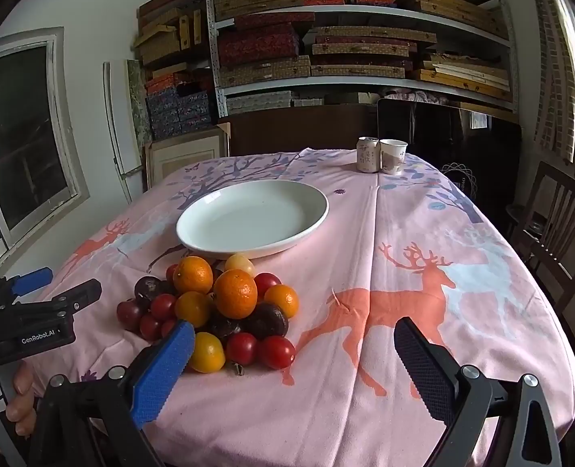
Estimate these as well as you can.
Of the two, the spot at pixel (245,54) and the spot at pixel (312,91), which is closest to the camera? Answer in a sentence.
Between the spot at pixel (312,91) and the spot at pixel (245,54), the nearer to the camera turns out to be the spot at pixel (245,54).
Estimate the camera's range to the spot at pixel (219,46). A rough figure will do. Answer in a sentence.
The distance from the camera to the spot at pixel (219,46) is 1083 mm.
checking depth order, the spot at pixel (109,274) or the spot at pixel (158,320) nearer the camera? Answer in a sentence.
Of the two, the spot at pixel (109,274) and the spot at pixel (158,320), the one nearest the camera is the spot at pixel (158,320).
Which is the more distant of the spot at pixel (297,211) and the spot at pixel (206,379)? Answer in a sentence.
Between the spot at pixel (297,211) and the spot at pixel (206,379), the more distant from the lens is the spot at pixel (297,211).
